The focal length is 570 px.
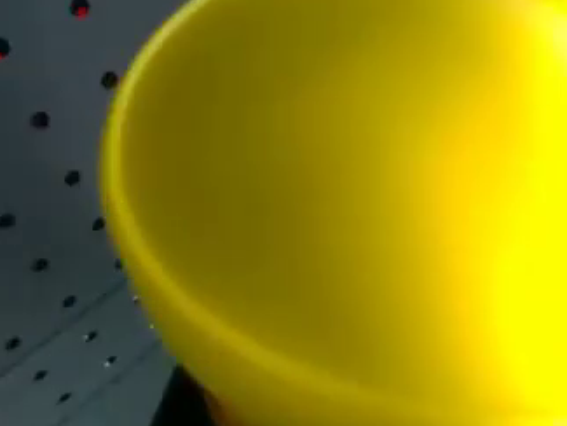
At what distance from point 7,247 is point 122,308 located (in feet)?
0.214

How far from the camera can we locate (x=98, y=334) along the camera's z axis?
0.835 feet

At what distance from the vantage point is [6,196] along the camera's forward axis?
198mm

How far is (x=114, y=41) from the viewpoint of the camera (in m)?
0.198

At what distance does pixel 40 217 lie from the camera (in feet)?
0.694

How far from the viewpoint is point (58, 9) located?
0.594 ft

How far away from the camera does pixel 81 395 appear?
265 mm

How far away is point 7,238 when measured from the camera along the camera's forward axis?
20.6 cm

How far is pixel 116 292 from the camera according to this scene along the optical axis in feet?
0.829

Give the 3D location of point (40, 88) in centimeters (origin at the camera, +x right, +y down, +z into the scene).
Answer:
(-7.6, -3.9, 18.9)

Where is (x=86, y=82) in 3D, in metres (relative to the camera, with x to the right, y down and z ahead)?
(-0.065, -0.043, 0.199)

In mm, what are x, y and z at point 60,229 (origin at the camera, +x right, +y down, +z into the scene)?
(-83, 7, 219)

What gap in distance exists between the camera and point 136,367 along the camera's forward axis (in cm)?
27.2
